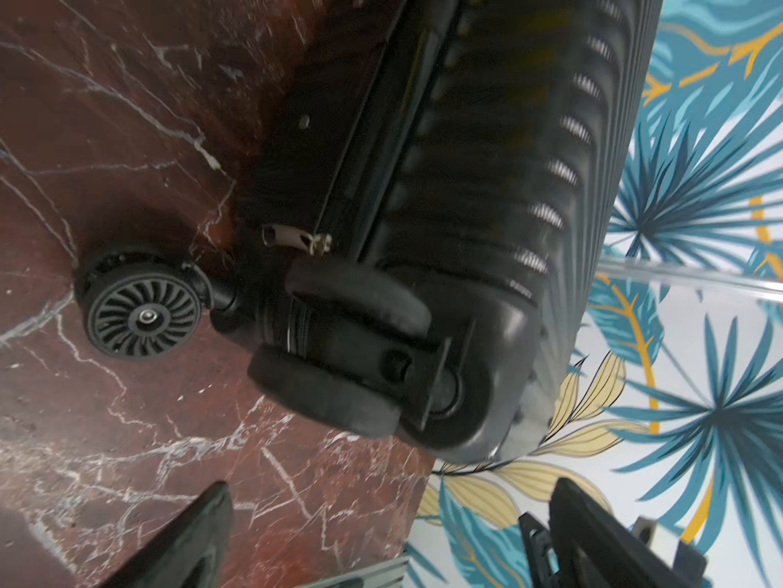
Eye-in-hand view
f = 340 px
The approach depth from the fingertips to the caster wheel @ (357,290) is about 1.2 inches.
For a straight-on approach to the caster wheel @ (357,290), shift the end effector 0.4 inches left and 1.8 inches up.
The tool-frame vertical offset from the gripper line to the suitcase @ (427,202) comes out to 2.2 inches up.
To line up with the suitcase, the gripper must shift right.
In the gripper's forward direction, the gap from the tips to the suitcase measures 3.9 inches.
